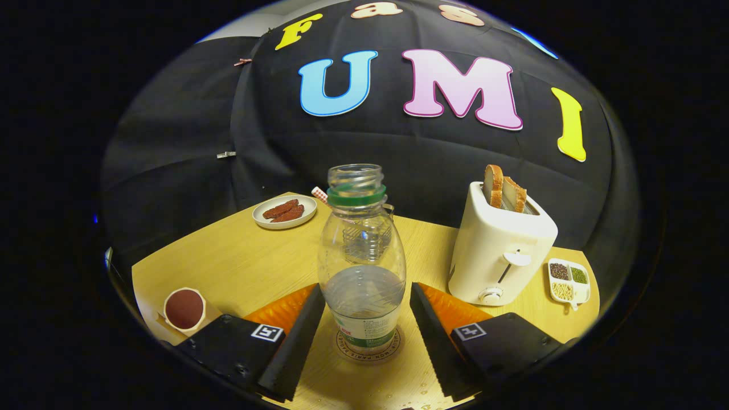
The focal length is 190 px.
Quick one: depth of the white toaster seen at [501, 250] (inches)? approx. 6.6 inches
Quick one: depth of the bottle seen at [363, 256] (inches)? approx. 3.8 inches
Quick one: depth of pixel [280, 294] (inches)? approx. 9.7 inches
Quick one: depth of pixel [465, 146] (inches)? approx. 16.6 inches
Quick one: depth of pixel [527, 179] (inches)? approx. 14.8 inches
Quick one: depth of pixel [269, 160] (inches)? approx. 29.7 inches
